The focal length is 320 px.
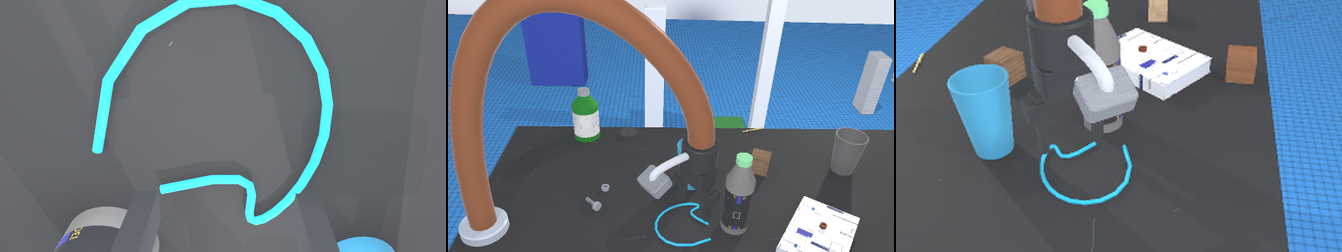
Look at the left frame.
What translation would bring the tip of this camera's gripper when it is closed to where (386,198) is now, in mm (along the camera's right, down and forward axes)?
(91, 4, 32)

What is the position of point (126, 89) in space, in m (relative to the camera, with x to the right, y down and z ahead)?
(-0.046, -0.017, 0.153)

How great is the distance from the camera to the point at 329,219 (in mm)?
190

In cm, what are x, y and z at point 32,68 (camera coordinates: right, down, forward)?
(-8.8, -2.7, 14.8)

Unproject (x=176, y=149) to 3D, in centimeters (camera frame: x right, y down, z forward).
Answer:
(-2.4, 1.2, 16.8)

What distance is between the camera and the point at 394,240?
19.7 cm

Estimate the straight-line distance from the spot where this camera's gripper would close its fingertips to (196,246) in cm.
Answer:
6.4

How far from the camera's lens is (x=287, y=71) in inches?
5.85

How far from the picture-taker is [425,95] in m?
0.154

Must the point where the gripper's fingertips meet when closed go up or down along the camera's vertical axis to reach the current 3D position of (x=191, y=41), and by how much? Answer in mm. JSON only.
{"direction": "up", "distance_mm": 75}

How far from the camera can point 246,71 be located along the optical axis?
0.488ft

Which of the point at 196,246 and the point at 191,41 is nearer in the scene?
the point at 191,41

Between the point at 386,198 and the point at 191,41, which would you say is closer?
the point at 191,41

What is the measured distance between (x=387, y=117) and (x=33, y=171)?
7.36 inches

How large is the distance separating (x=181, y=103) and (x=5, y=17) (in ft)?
0.273

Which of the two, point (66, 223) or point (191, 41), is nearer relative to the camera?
point (191, 41)

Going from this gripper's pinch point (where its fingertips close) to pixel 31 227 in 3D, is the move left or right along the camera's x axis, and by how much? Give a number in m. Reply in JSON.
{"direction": "left", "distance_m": 0.116}

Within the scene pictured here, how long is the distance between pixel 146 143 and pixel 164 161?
14 mm

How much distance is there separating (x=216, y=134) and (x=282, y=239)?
0.084m

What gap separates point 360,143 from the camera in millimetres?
166

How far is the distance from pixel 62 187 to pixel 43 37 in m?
0.083

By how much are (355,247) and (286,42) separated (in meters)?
0.128

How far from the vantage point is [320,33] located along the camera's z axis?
14.1cm

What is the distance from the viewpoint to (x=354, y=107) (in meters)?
0.157

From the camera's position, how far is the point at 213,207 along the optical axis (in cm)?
18.5
